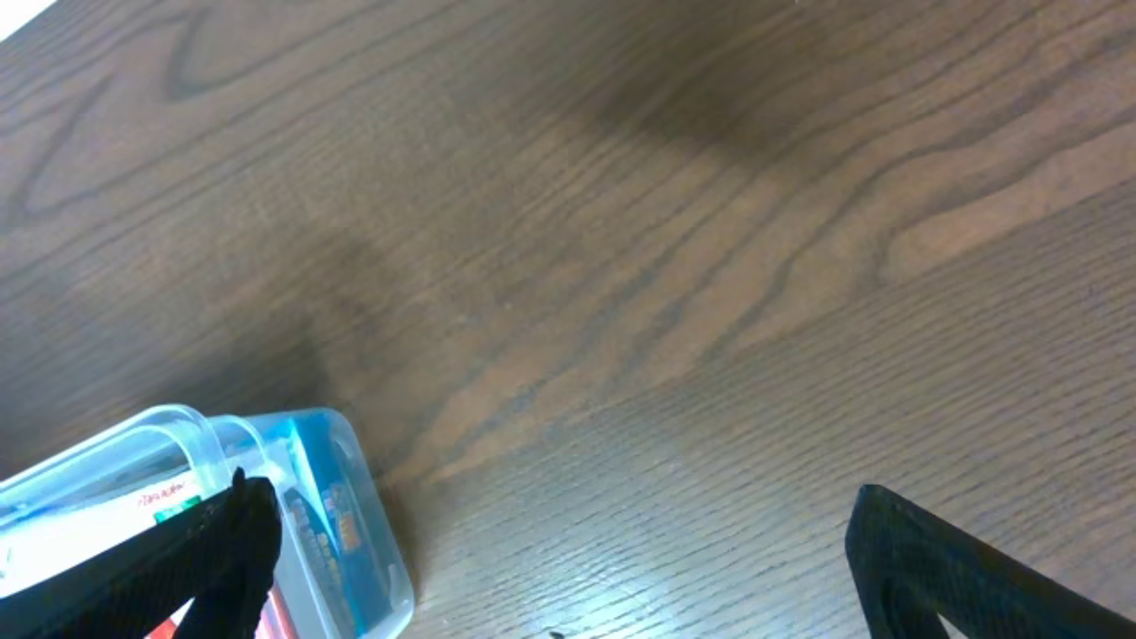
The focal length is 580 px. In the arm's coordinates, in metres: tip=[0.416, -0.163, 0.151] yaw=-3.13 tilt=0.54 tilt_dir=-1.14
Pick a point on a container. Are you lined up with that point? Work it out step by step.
Container: at (89, 497)
Going straight down, the gripper lands at: (650, 419)
Gap right in the image ≈ -0.210 m
Gap up in the image ≈ -0.030 m
Image right, in the arm's axes = (cos(yaw), sin(yaw)) = (cos(-3.13), sin(-3.13)) = (-1.000, -0.012)
Image up, in the arm's axes = (-sin(yaw), cos(yaw)) = (0.012, -1.000)
Move = gap right × image right + gap up × image up = -0.210 × (-1.000, -0.012) + (-0.030) × (0.012, -1.000) = (0.210, 0.033) m
Goal = tip + move = (0.416, -0.163) + (0.210, 0.033) = (0.626, -0.130) m
Length of the move = √(0.210² + 0.033²) = 0.213 m
Lined up (within 0.02 m)? 0.213 ≥ 0.02, so no
